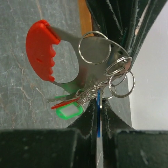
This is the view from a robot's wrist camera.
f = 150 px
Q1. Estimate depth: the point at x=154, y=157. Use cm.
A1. Estimated at 2.9 centimeters.

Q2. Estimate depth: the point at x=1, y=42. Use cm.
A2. Estimated at 35.2 centimeters.

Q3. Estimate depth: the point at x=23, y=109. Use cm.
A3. Estimated at 36.6 centimeters.

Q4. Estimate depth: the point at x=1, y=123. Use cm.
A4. Estimated at 32.8 centimeters.

